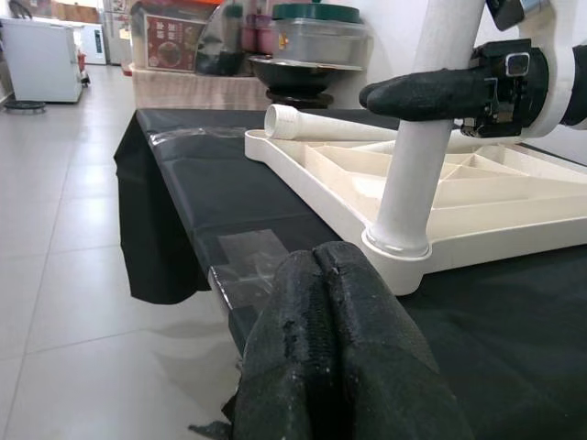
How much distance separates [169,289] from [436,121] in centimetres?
91.3

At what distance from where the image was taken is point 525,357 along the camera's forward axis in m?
0.25

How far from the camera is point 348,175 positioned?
16.53 inches

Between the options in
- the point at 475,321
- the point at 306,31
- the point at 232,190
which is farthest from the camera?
the point at 306,31

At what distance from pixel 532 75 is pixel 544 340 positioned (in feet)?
0.60

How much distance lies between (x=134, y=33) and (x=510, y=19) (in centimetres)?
146.3

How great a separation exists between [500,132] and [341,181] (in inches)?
7.93

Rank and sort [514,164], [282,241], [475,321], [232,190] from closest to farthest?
[475,321], [282,241], [232,190], [514,164]

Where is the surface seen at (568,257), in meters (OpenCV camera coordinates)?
(0.275, 0.040, 0.386)

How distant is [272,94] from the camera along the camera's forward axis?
133.5 cm

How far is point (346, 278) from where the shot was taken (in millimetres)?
75

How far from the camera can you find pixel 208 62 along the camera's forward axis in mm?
1437

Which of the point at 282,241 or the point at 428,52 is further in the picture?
the point at 282,241

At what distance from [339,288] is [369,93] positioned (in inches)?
7.68

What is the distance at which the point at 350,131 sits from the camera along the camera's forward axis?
57.7 cm

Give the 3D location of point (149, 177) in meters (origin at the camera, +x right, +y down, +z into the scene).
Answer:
(-0.340, -0.093, 0.838)

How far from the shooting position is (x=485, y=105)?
0.767ft

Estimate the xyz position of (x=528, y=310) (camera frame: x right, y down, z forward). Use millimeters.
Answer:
(182, 73, 300)

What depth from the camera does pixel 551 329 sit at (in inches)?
11.09

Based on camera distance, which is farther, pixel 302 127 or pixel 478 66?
pixel 302 127

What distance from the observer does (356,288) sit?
71 mm

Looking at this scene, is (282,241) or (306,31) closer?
(282,241)

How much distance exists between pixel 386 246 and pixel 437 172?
68 millimetres
